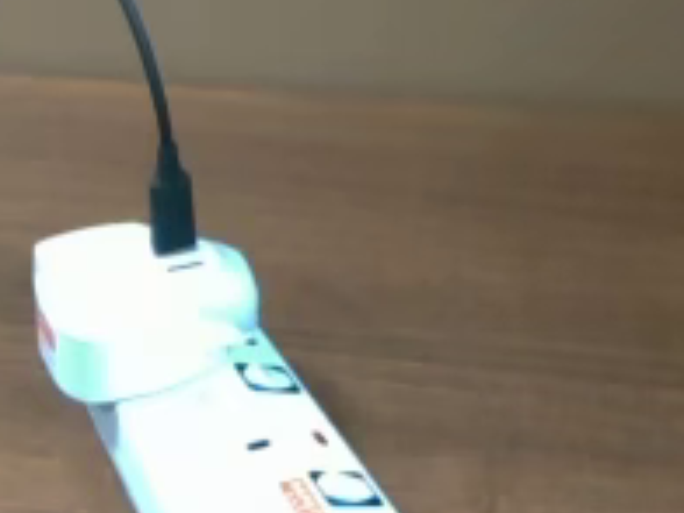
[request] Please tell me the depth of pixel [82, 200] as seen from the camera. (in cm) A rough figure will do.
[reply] ~52 cm
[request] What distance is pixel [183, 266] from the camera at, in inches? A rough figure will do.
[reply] ~14 in
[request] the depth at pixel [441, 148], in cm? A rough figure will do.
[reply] ~59 cm
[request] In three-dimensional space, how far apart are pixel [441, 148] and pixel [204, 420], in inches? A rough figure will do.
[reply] ~11 in
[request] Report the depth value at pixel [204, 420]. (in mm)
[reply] ~354 mm
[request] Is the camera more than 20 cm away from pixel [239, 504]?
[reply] yes
